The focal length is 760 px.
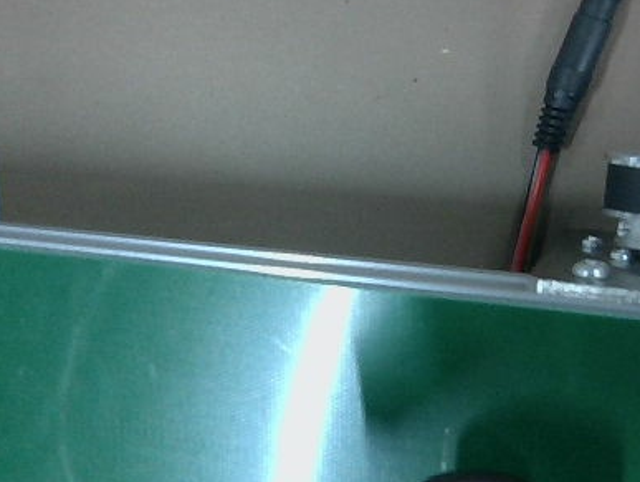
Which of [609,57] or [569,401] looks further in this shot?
[609,57]

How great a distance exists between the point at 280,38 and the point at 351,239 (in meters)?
0.065

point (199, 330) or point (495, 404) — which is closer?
point (495, 404)

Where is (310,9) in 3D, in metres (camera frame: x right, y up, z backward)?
(-0.003, 0.069, -0.230)

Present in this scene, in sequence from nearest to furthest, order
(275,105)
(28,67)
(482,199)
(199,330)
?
1. (199,330)
2. (482,199)
3. (275,105)
4. (28,67)

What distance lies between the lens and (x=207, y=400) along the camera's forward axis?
18.6 centimetres

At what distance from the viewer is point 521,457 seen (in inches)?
6.16

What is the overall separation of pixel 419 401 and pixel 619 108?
9.8 centimetres

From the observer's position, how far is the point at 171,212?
0.260m

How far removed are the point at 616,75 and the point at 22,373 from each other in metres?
0.176

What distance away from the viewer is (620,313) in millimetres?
142

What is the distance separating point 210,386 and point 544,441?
0.079m

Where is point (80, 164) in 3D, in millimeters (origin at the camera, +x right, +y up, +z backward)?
(-81, 26, -271)

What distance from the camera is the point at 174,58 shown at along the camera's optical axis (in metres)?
0.251

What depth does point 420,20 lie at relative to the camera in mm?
217

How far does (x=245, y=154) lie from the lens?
0.806 ft

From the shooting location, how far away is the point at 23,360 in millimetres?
208

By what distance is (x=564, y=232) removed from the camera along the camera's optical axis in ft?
0.687

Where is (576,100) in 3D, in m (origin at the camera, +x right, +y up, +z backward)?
(0.068, 0.037, -0.197)

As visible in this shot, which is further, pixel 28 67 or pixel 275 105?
pixel 28 67

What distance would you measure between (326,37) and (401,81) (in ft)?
0.088

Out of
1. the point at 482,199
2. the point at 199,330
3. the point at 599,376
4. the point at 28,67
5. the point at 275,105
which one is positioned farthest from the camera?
the point at 28,67

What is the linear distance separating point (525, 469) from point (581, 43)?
0.356ft
